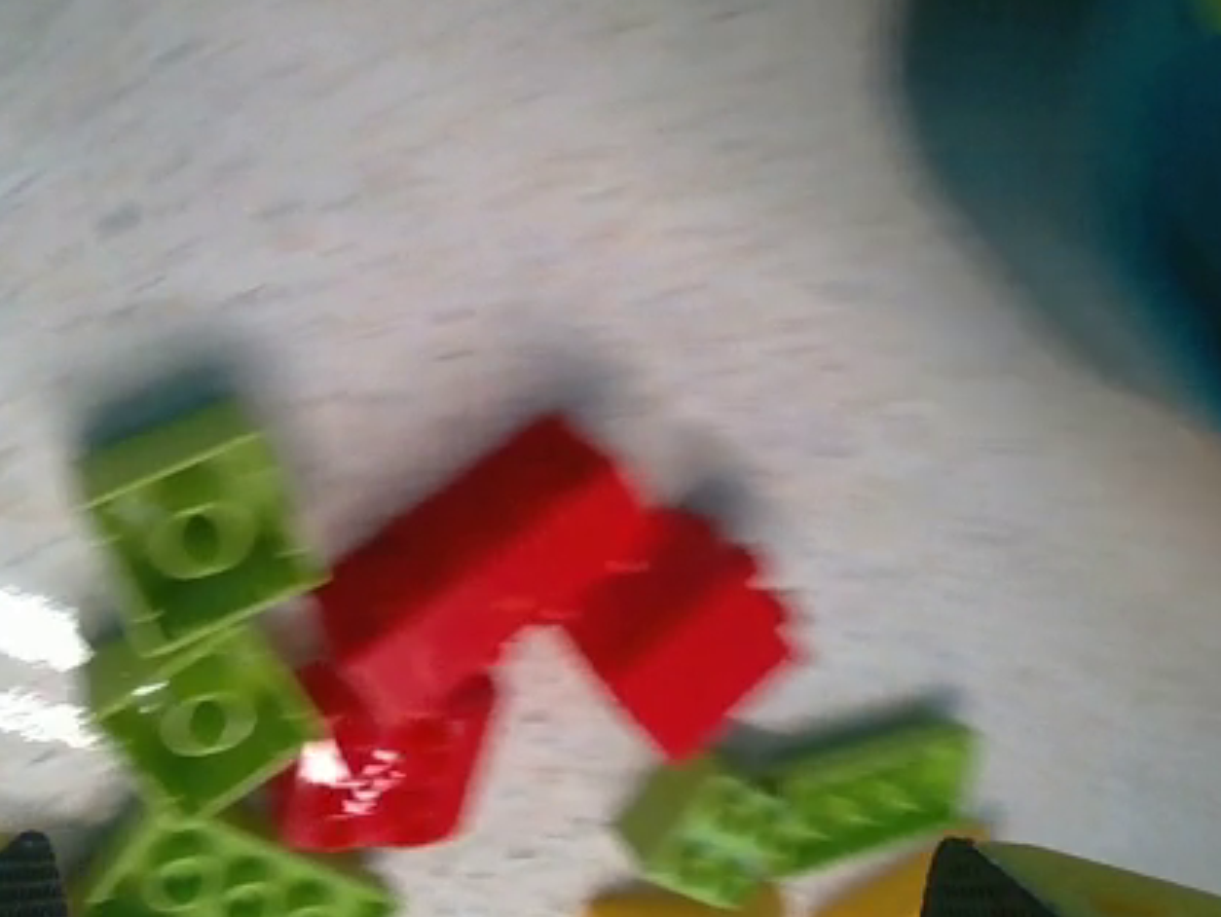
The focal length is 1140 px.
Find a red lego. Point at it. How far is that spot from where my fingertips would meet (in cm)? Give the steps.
Where the fingertips would meet: at (491, 895), depth ≈ 9.3 cm
Red lego: at (682, 638), depth ≈ 22.9 cm
Forward = object depth - fingertip depth = 22.9 - 9.3 = 13.6 cm
Right of the fingertips ≈ 4.0 cm
Down from the fingertips ≈ -0.2 cm
Total distance = sqrt(forward^2 + right^2 + down^2) = sqrt(13.6^2 + 4.0^2 + (-0.2)^2) = 14.2 cm
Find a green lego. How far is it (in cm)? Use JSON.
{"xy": [214, 895], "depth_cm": 23.4}
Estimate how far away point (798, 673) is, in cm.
29.1
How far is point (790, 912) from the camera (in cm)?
30.9
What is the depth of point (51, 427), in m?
0.196
